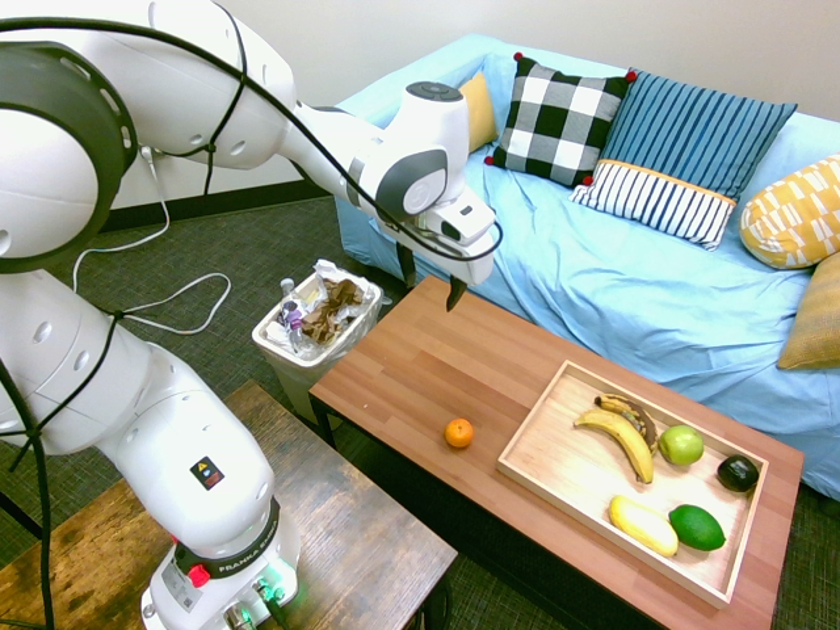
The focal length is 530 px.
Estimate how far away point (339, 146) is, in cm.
61.9
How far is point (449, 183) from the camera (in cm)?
64.0
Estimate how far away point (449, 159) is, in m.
0.624
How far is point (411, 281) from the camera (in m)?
0.896
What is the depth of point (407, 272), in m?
0.883
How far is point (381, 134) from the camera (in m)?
0.625
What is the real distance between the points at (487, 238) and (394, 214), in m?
0.173
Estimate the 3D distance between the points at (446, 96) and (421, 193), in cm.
11.9
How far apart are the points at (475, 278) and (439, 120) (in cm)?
23.6
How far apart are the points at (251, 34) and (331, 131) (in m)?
0.225
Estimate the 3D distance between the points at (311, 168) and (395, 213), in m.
0.120
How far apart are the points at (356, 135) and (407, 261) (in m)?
0.279
